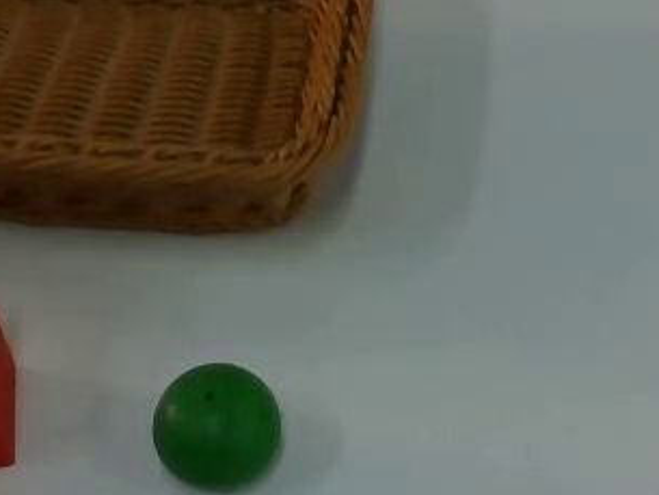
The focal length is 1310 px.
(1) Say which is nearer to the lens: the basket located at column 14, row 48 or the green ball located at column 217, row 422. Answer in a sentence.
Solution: Of the green ball located at column 217, row 422 and the basket located at column 14, row 48, the one nearer the lens is the green ball.
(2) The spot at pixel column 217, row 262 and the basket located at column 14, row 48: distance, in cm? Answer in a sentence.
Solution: The actual distance between the spot at pixel column 217, row 262 and the basket located at column 14, row 48 is close to 16.0 centimetres.
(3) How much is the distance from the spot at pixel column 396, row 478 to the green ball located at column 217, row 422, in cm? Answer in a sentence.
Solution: Measured point to point, the spot at pixel column 396, row 478 and the green ball located at column 217, row 422 are 6.8 centimetres apart.
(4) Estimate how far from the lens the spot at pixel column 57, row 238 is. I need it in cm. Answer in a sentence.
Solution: Along the camera's viewing axis, the spot at pixel column 57, row 238 is 54.7 centimetres out.
